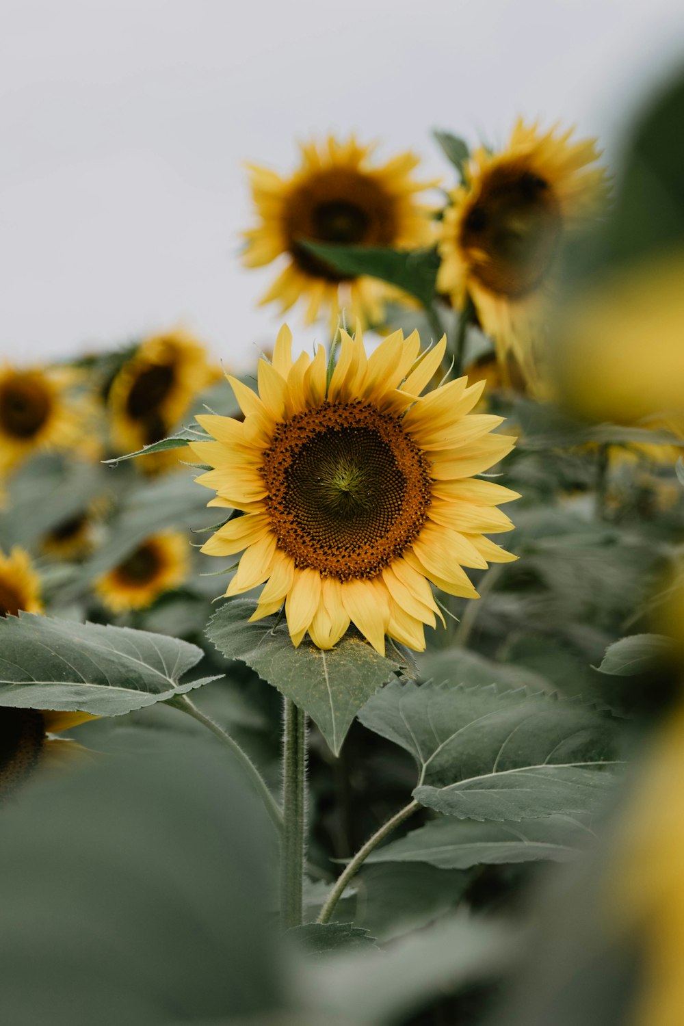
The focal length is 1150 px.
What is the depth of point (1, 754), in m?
0.69
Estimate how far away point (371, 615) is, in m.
0.66
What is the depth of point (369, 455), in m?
0.72
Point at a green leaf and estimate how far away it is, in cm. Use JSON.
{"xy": [496, 749], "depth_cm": 66.3}
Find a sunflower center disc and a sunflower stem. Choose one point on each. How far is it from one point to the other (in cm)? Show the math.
Sunflower center disc: at (345, 490), depth ≈ 71.8 cm
Sunflower stem: at (293, 817), depth ≈ 65.0 cm
Difference across the image ≈ 18.9 cm
Depth difference = 71.8 - 65.0 = 6.8 cm
Straight-line distance = √(difference across the image² + depth difference²) = √(18.9² + 6.8²) = 20.1 cm
